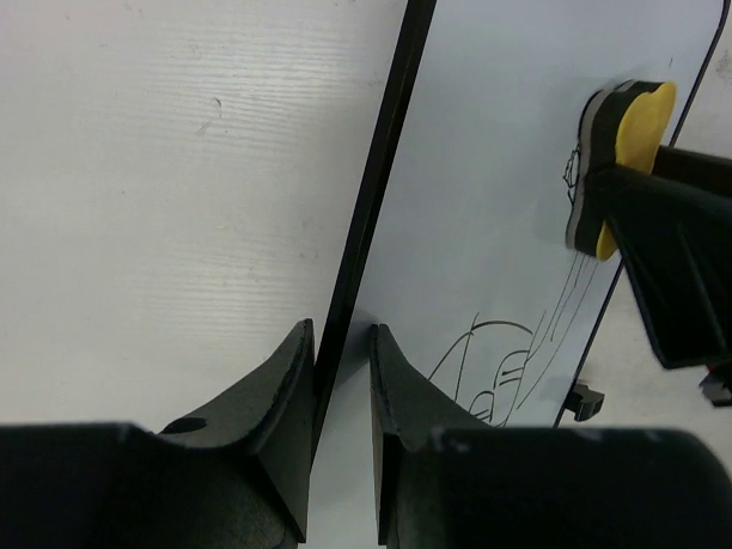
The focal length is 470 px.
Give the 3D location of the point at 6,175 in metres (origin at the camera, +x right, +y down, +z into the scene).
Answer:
(-0.196, -0.054, 0.252)

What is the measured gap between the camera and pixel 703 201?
0.532 ft

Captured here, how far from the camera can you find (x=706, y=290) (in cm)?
16.5

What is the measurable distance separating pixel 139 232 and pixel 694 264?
26.7cm

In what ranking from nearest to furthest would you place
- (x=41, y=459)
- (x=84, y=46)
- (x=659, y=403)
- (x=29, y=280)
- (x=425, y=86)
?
(x=41, y=459) → (x=425, y=86) → (x=84, y=46) → (x=29, y=280) → (x=659, y=403)

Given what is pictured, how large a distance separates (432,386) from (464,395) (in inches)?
5.16

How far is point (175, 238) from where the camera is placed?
0.270m

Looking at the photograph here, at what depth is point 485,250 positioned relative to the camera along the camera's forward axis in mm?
187

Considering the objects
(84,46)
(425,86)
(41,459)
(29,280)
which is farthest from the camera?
(29,280)

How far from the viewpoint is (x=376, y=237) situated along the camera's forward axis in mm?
146

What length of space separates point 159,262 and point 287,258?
0.074m

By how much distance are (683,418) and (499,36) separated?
0.323 meters

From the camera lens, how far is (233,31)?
0.797ft

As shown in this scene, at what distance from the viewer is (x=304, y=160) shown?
0.867 ft

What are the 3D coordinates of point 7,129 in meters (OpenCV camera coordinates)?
(-0.190, -0.077, 0.246)

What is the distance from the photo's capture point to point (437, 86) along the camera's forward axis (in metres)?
0.138

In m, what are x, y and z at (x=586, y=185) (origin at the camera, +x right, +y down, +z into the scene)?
(0.092, -0.037, 0.197)

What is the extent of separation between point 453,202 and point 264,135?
0.452 feet

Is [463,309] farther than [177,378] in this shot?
No

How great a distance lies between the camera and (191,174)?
0.856 feet

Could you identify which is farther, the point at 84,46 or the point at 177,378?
the point at 177,378

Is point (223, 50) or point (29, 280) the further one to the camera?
point (29, 280)

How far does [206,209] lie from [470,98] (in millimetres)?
172
